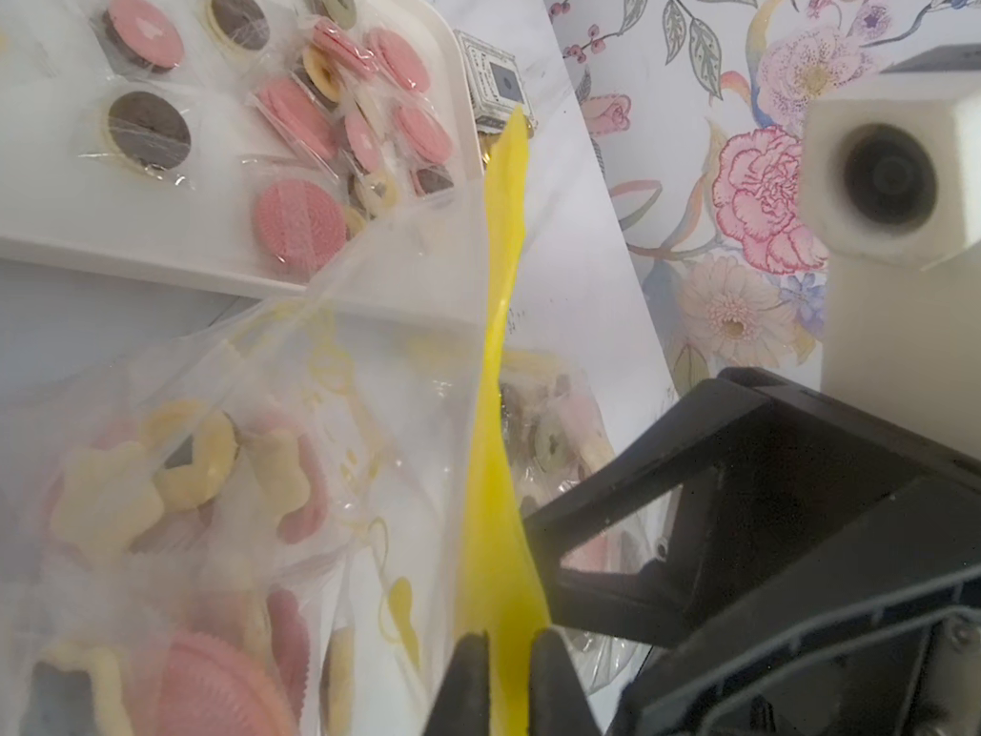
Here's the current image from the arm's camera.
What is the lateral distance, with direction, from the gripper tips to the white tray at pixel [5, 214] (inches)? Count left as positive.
+6.7
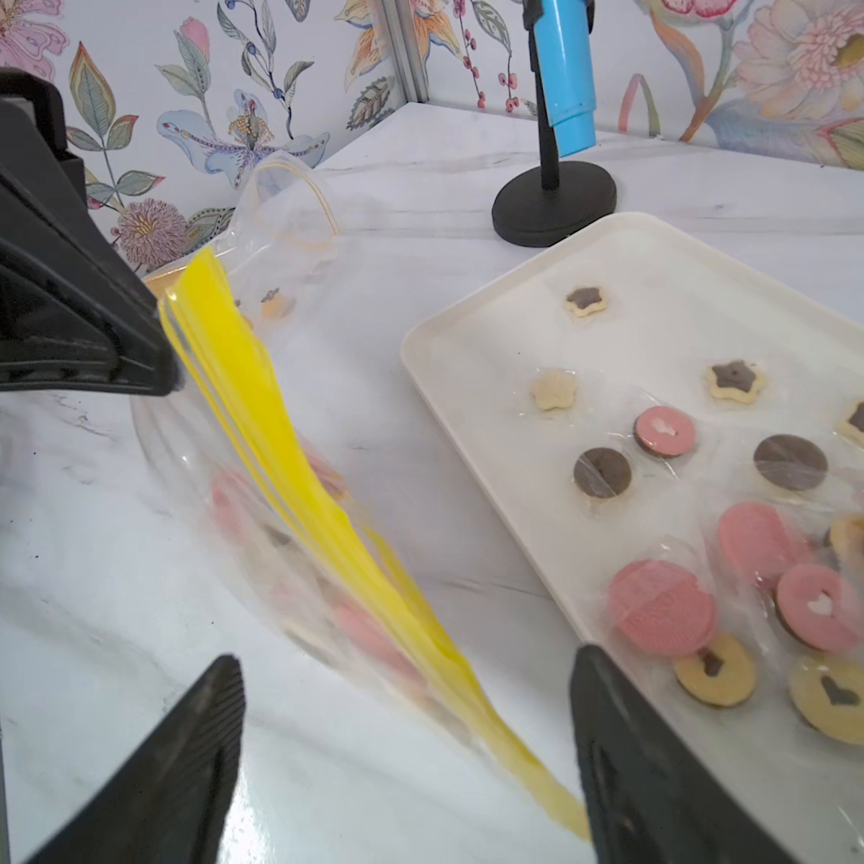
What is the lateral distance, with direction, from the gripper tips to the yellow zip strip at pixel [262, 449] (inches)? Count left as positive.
+1.1
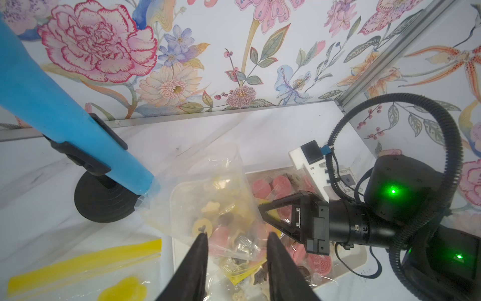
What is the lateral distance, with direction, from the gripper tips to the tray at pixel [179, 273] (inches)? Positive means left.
+0.9
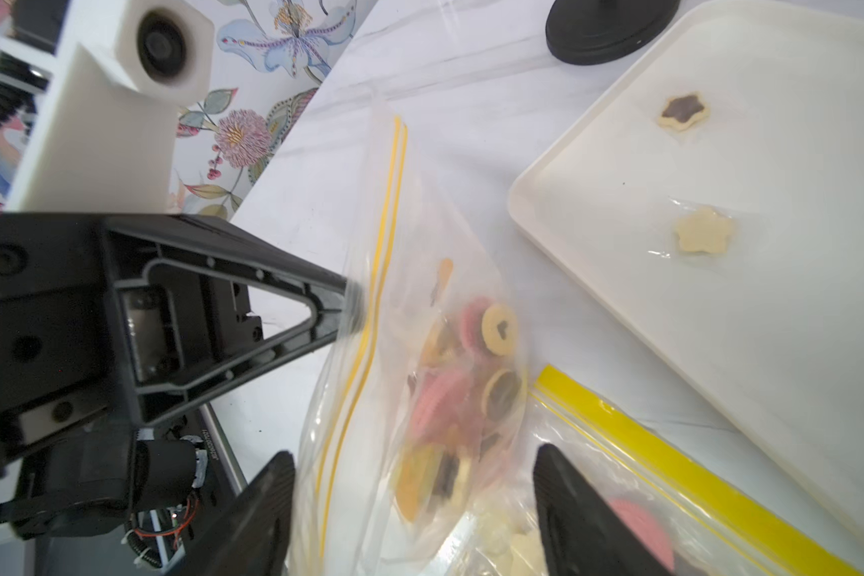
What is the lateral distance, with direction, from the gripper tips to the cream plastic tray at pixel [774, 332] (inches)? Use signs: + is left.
-8.2
